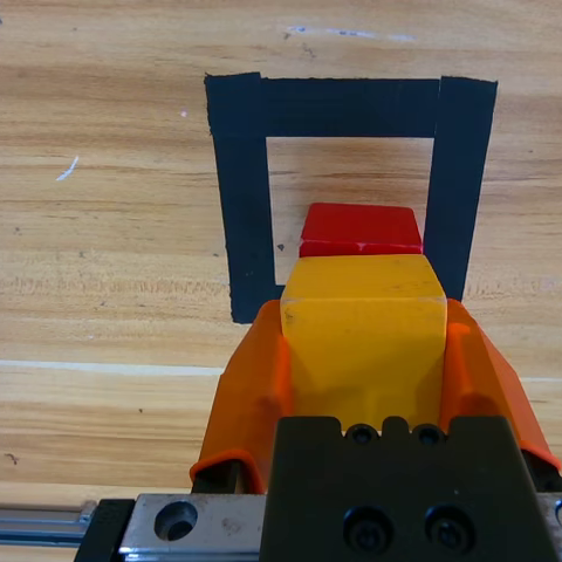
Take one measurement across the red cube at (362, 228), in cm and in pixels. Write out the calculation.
True size ≈ 4.0 cm
Edges: (302, 230), (417, 227)
Size in the image = √((417 − 302)² + (230 − 227)²) = 115 px
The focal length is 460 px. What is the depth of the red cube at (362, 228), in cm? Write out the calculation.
Depth = focal length × true size / size in the image = 460 × 4.0 / 115 = 16.0 cm
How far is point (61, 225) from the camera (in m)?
0.190
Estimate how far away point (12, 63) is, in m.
0.160
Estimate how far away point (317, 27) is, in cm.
15.2
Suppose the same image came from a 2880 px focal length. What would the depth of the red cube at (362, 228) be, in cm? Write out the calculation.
Depth = focal length × true size / size in the image = 2880 × 4.0 / 115 = 100.2 cm
